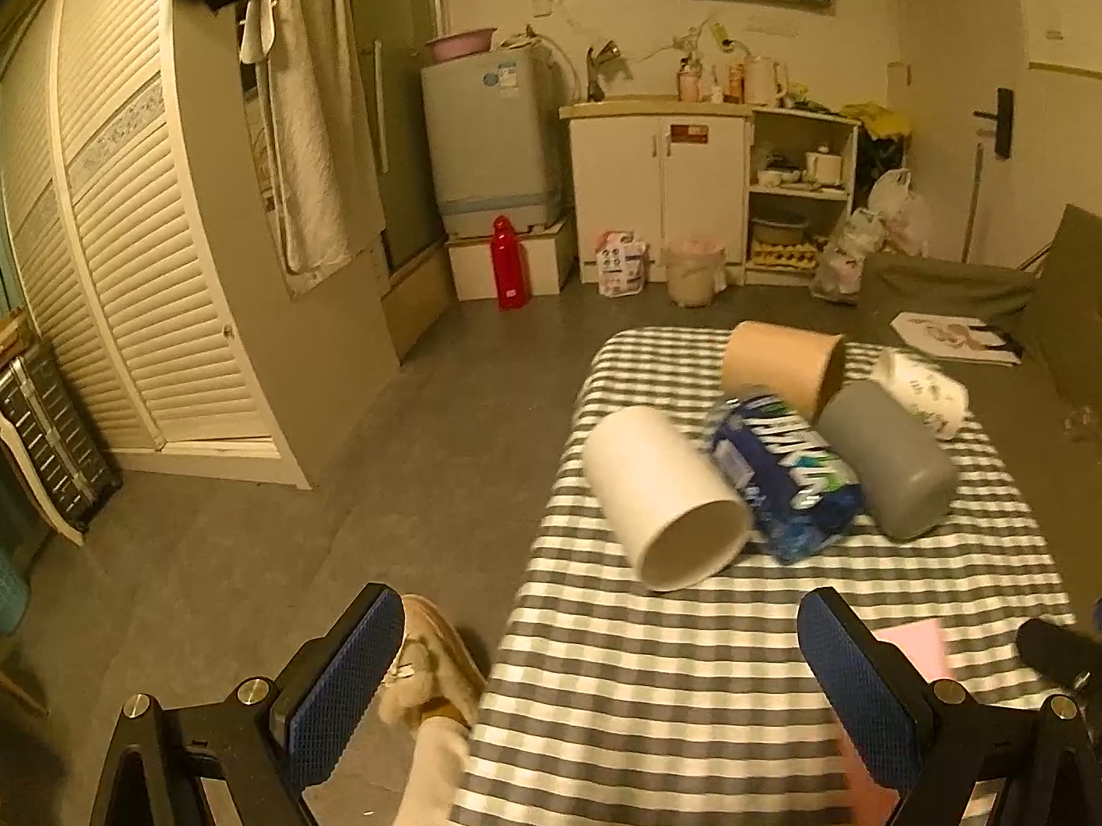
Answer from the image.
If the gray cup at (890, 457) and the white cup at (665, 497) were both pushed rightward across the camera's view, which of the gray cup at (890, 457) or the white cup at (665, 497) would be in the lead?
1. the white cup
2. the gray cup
2

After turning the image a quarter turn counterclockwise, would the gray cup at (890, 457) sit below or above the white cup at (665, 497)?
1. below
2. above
2

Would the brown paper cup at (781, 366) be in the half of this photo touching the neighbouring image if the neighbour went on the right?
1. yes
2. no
1

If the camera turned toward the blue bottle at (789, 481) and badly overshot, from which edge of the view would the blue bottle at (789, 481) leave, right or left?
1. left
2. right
1

